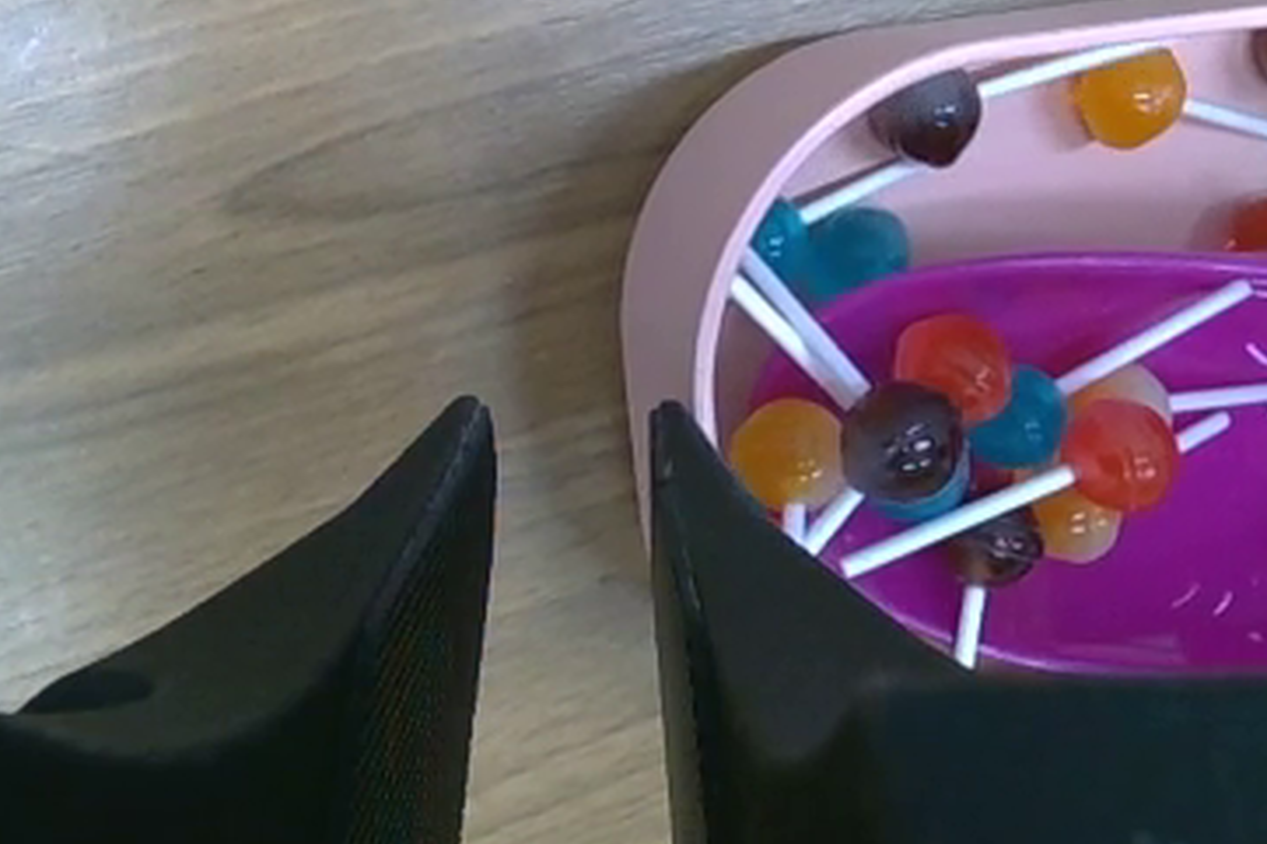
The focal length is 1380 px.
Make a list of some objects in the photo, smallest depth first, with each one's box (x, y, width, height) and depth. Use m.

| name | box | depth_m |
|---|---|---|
| lollipop | [840, 382, 130, 140] | 0.164 |
| lollipop | [1064, 396, 116, 115] | 0.172 |
| lollipop | [970, 364, 98, 105] | 0.175 |
| lollipop | [892, 315, 120, 112] | 0.175 |
| lollipop | [1029, 487, 95, 77] | 0.176 |
| lollipop | [868, 70, 116, 98] | 0.184 |
| lollipop | [802, 207, 108, 94] | 0.185 |

